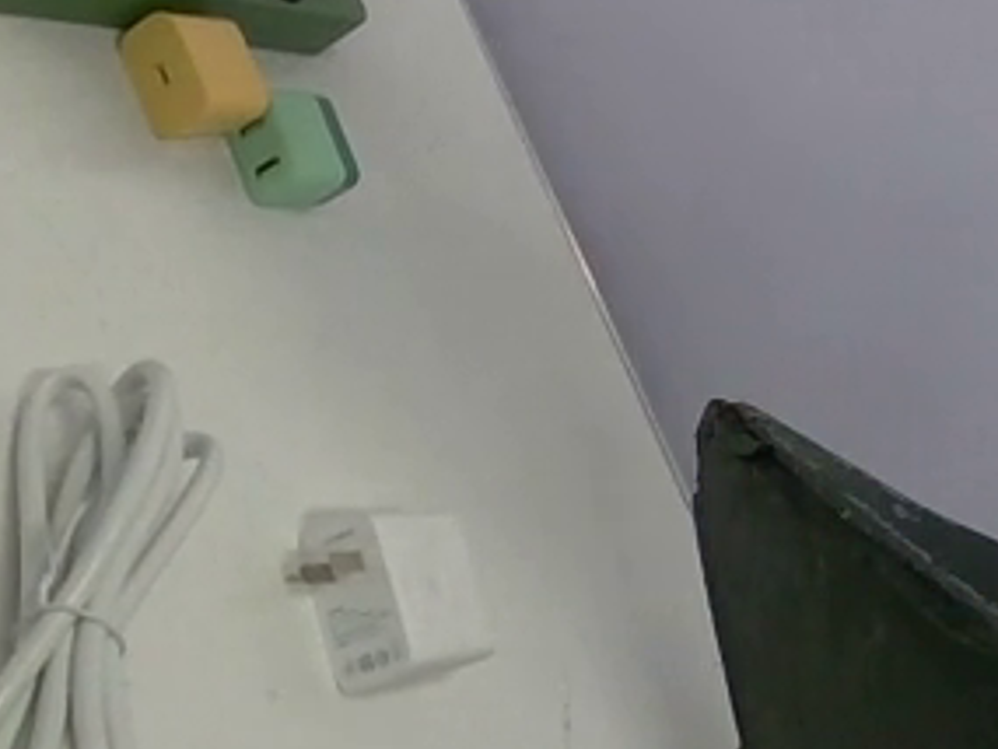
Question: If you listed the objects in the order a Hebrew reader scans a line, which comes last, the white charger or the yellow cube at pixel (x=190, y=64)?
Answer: The yellow cube

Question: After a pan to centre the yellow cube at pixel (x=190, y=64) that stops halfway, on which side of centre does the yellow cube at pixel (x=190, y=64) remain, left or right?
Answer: Left

